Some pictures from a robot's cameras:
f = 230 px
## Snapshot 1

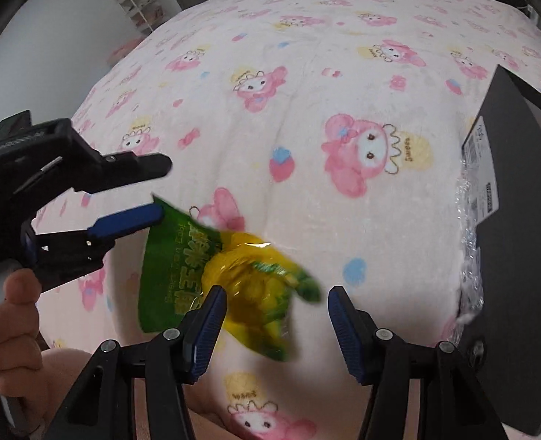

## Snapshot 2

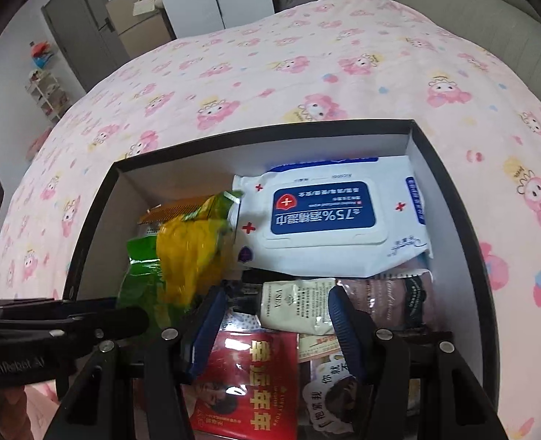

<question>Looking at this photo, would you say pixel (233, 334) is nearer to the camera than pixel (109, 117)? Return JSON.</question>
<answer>{"value": true}</answer>
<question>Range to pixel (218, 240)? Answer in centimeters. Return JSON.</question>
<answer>{"value_cm": 14.1}</answer>
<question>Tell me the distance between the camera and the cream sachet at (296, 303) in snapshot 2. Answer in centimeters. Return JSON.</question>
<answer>{"value_cm": 13.1}</answer>
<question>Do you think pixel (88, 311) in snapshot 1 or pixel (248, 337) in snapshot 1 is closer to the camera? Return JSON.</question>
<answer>{"value": "pixel (248, 337) in snapshot 1"}</answer>
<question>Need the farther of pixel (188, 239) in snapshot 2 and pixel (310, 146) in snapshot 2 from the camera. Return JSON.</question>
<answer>{"value": "pixel (310, 146) in snapshot 2"}</answer>
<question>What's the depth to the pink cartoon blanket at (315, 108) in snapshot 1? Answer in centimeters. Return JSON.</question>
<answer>{"value_cm": 20.6}</answer>
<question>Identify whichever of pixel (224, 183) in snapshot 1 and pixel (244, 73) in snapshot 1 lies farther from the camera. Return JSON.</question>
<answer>{"value": "pixel (244, 73) in snapshot 1"}</answer>
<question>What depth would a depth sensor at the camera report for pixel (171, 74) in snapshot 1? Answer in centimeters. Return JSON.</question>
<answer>{"value_cm": 32.4}</answer>
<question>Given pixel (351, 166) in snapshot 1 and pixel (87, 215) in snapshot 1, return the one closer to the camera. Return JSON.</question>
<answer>{"value": "pixel (351, 166) in snapshot 1"}</answer>
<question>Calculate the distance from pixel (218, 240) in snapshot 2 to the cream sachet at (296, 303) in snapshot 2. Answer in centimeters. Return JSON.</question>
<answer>{"value_cm": 6.2}</answer>
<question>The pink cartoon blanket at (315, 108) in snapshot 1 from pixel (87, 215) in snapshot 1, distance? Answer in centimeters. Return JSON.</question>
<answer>{"value_cm": 32.2}</answer>
